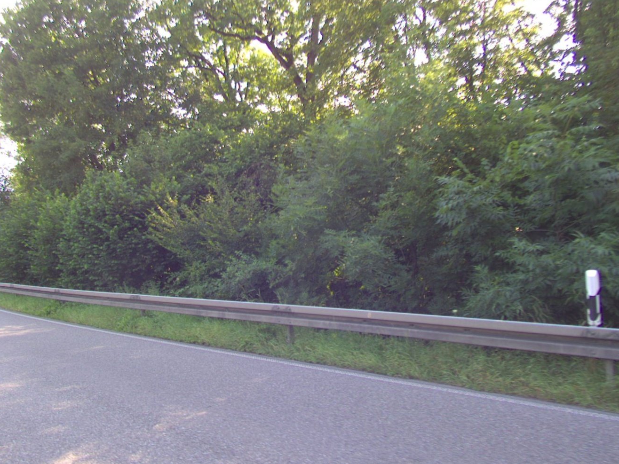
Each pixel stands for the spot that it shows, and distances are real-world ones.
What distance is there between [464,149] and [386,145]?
4.37 feet

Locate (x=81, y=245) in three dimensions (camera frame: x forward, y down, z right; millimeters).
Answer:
(13844, 400, -7096)

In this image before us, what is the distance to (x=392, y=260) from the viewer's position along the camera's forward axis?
794 cm

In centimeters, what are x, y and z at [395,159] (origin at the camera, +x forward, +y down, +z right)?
(943, -136, 161)

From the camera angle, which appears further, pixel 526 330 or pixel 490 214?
pixel 490 214

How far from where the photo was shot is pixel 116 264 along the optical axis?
44.8 ft

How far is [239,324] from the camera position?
327 inches

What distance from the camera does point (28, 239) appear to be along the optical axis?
18.9m

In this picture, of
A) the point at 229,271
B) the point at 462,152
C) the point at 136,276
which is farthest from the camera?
the point at 136,276

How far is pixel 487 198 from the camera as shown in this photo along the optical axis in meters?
8.00

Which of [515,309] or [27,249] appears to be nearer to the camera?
[515,309]

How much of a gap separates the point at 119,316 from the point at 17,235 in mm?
11495

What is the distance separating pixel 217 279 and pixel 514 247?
24.0 feet

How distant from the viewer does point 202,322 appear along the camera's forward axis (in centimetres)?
999

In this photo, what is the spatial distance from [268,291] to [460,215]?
206 inches

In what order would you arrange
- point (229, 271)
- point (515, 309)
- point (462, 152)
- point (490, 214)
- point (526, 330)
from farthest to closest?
point (229, 271)
point (462, 152)
point (490, 214)
point (515, 309)
point (526, 330)

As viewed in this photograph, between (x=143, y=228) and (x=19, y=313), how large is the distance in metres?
4.35

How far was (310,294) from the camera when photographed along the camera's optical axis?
401 inches

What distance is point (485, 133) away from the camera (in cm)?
938

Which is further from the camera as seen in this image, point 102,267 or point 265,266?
point 102,267

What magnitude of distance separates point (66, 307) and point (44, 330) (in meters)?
2.47

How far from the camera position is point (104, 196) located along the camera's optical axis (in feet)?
48.5

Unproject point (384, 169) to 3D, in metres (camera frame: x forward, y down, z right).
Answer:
(9.12, -1.12, 1.37)
